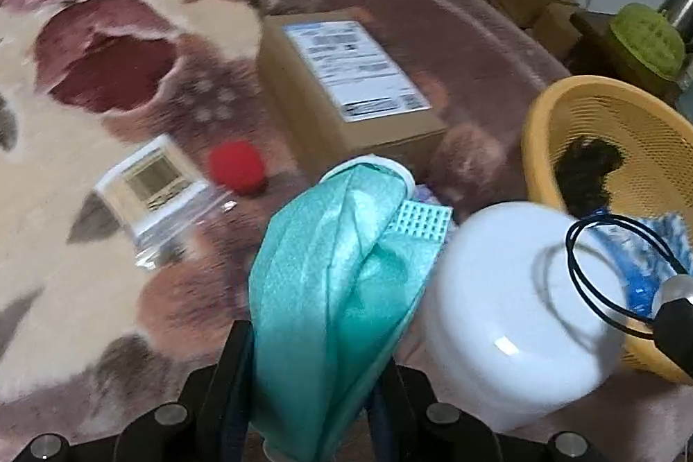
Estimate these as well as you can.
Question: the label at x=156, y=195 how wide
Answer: Something like 2.8 inches.

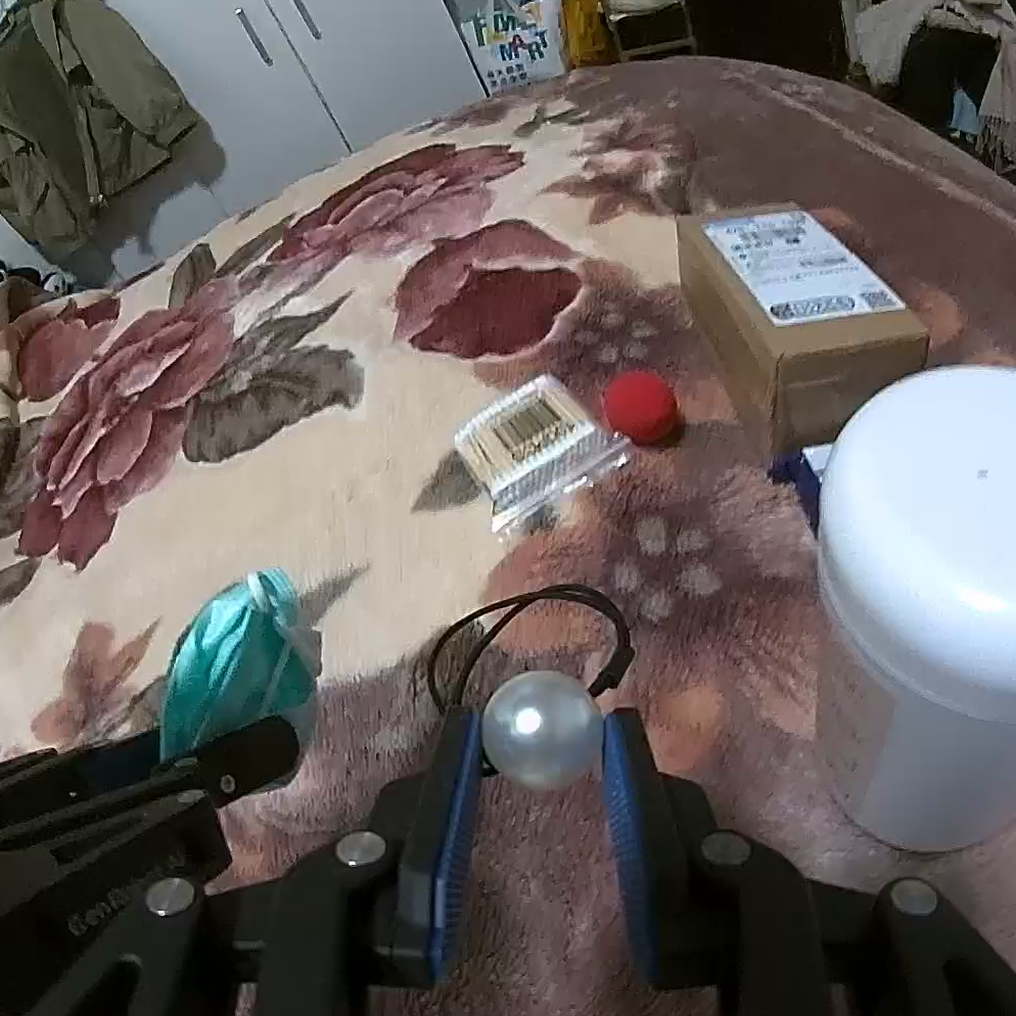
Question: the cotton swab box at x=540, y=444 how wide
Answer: Something like 2.8 inches.

